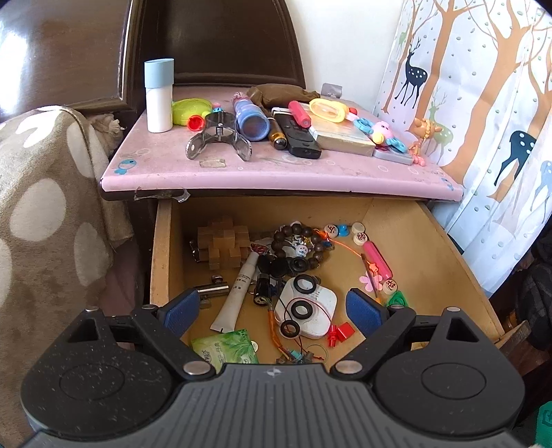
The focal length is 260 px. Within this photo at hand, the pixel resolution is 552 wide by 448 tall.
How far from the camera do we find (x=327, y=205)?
0.449 meters

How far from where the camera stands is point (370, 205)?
1.553 ft

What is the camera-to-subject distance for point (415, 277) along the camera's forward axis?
0.357 meters

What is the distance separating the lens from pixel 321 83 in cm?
55.3

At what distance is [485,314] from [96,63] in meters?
0.633

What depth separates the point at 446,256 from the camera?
0.970ft

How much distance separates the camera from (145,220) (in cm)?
25.9

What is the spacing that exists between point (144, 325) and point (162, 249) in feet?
0.493

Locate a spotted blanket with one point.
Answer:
(41,206)

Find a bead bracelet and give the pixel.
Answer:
(296, 246)

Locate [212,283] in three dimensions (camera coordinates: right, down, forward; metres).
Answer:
(-0.087, 0.076, 0.359)

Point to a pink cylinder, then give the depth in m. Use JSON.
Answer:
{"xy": [377, 260], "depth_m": 0.433}

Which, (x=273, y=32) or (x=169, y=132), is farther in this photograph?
(x=273, y=32)

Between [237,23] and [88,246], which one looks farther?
[237,23]

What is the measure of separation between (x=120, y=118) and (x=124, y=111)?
0.016 m

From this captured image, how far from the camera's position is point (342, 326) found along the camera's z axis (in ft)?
1.099

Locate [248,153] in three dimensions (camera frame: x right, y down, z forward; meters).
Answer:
(-0.024, -0.074, 0.241)

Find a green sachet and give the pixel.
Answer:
(226, 349)

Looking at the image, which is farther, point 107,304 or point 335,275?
point 335,275

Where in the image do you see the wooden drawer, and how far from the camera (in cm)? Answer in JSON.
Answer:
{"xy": [161, 248], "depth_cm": 21.7}

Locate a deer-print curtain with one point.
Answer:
[483,103]

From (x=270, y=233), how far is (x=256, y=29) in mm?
420

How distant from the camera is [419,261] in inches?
13.80
